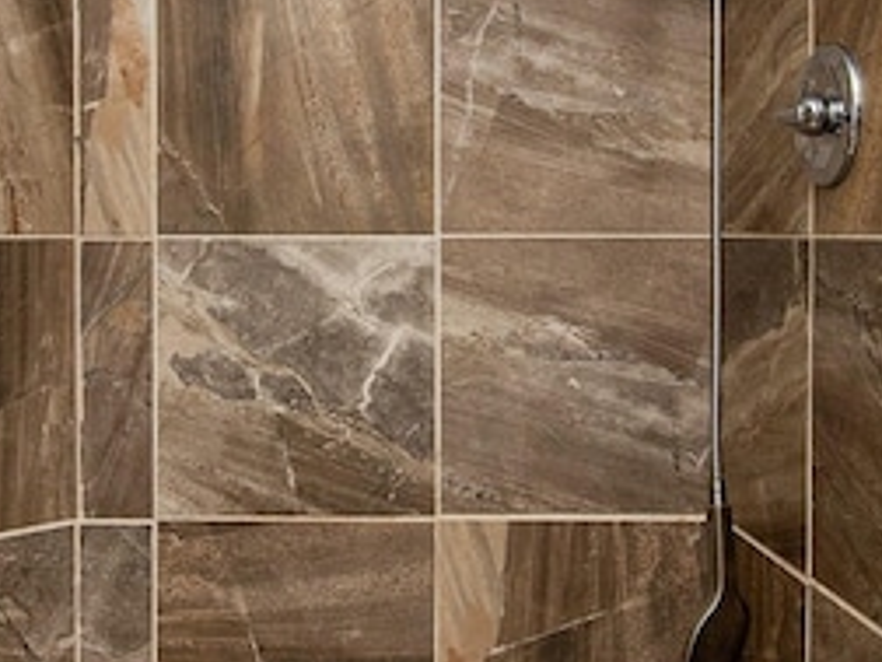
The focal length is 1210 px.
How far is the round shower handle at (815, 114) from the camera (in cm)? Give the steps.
Endpoints: (784, 116), (854, 116)
True span ~ 6.5 cm
Apparent span = 854 - 784 = 70 px
Depth = focal length * true span / apparent span = 1210 * 6.5 / 70 = 112.4 cm
